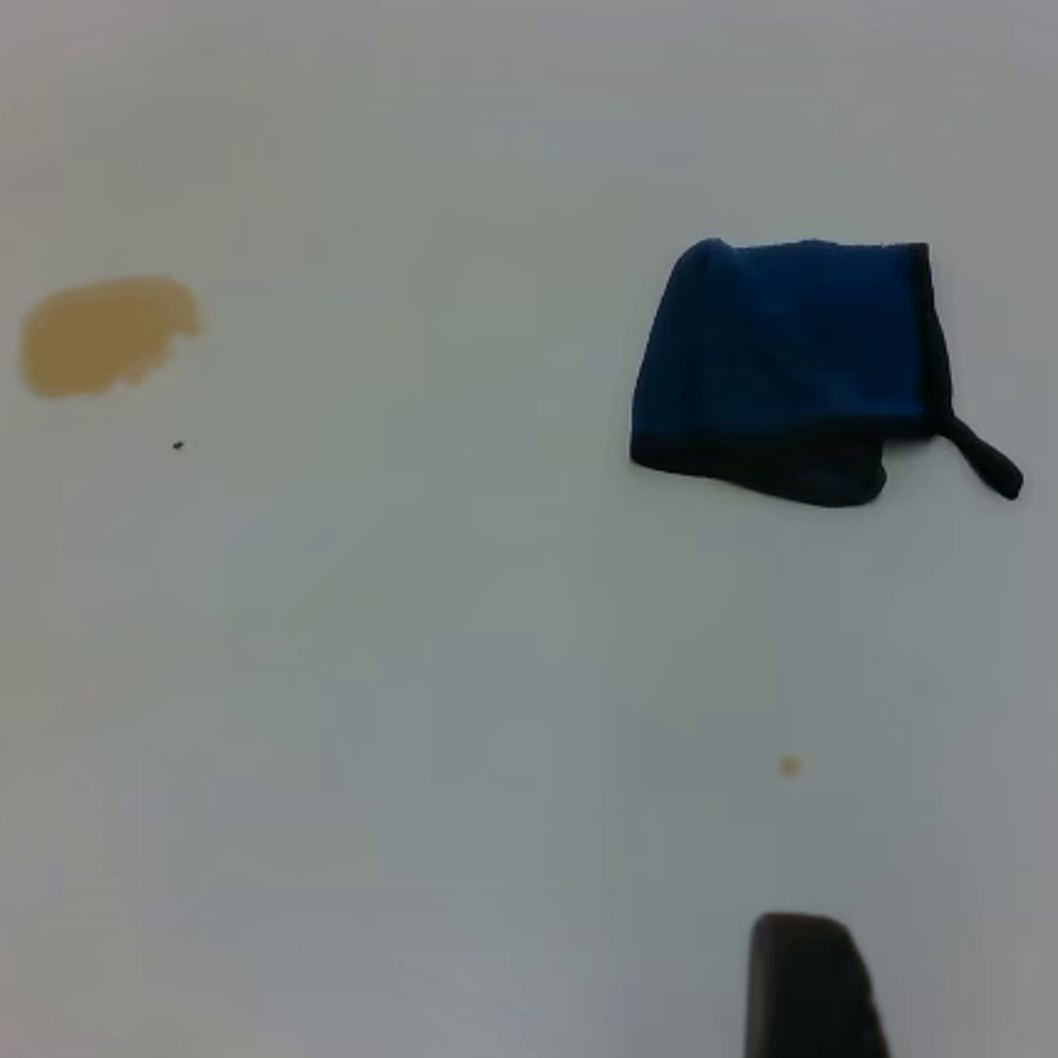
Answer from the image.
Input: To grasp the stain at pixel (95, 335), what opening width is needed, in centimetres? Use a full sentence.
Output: The stain at pixel (95, 335) is approximately 7.2 centimetres in width.
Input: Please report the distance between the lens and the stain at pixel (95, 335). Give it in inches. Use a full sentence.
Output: The stain at pixel (95, 335) is at a depth of 24.5 inches.
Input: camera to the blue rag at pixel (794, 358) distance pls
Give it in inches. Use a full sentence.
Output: The range from the camera to the blue rag at pixel (794, 358) is 23.7 inches.
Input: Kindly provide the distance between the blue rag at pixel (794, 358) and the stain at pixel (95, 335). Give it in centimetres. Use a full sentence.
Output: In the real scene, the blue rag at pixel (794, 358) and the stain at pixel (95, 335) are separated by 28.5 centimetres, point to point.
